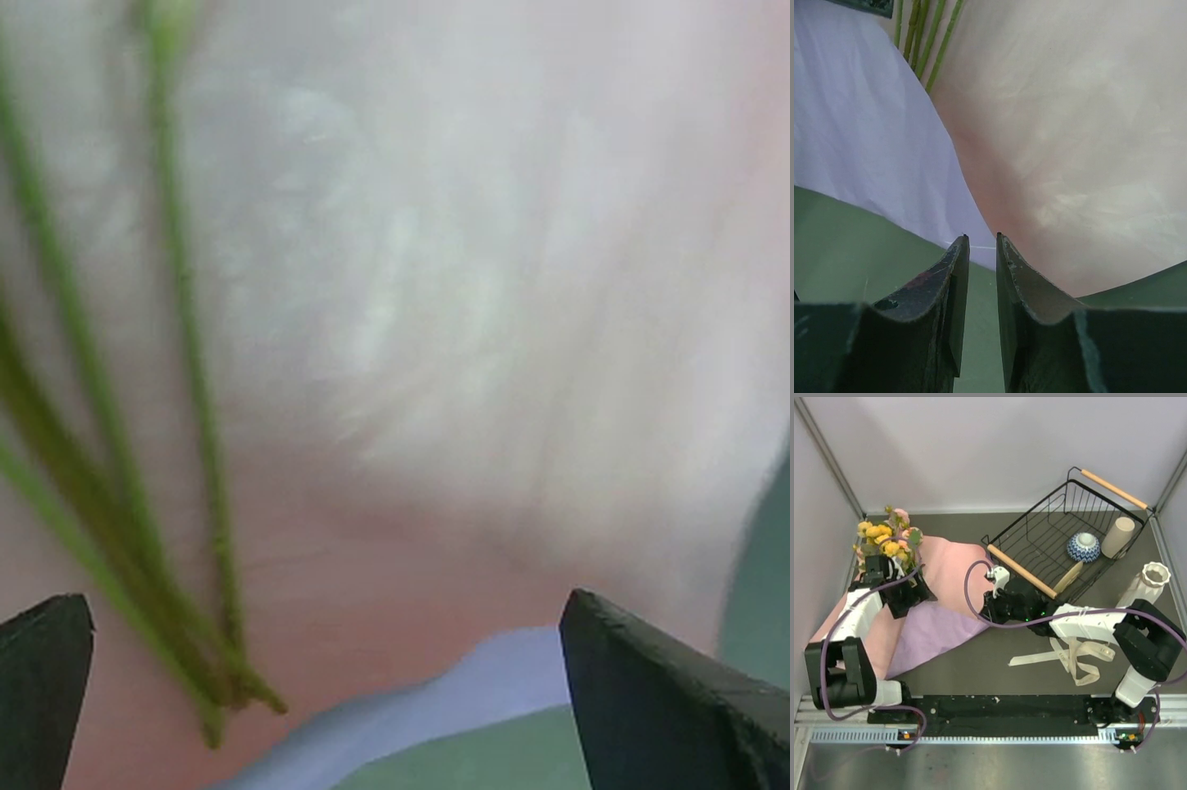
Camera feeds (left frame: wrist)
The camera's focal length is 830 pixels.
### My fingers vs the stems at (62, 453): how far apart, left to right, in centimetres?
6.0 centimetres left

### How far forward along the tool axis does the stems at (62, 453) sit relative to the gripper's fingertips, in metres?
0.050 metres

